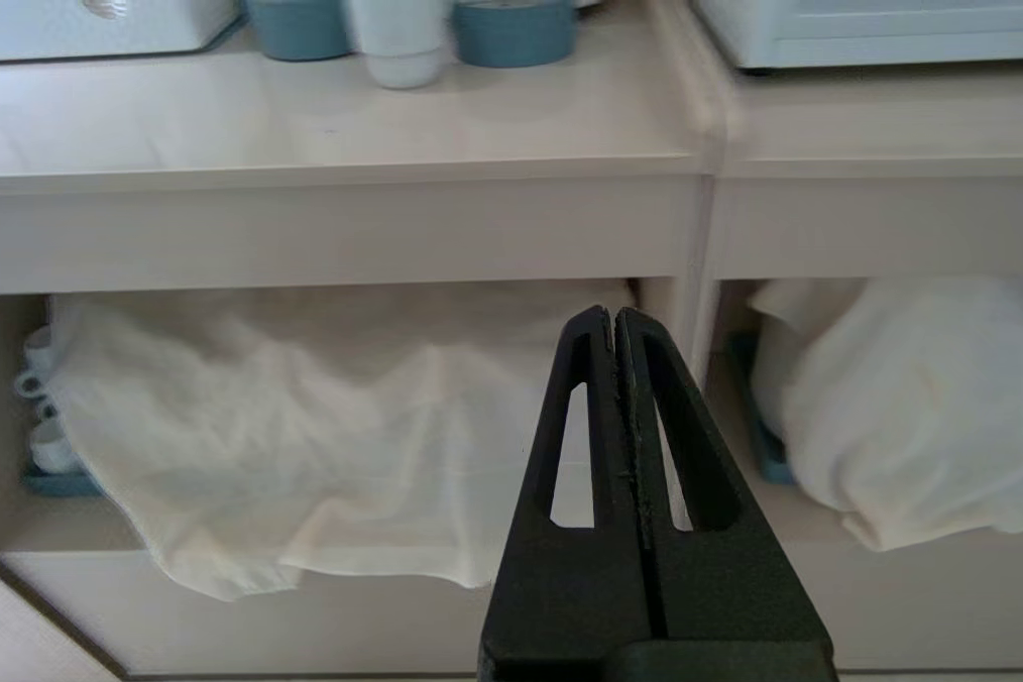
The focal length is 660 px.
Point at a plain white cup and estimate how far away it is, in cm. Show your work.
Position in the image: (55, 457)
Edge pixels: (37, 425), (64, 473)
Span in the image = sqrt((64 - 37)^2 + (473 - 425)^2) = 55 px
Physical span ≈ 7.0 cm
Depth = focal length * physical span / span in the image = 660 * 7.0 / 55 = 84.0 cm
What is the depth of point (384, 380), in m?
0.730
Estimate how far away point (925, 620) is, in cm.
91.0
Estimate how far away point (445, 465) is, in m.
0.754
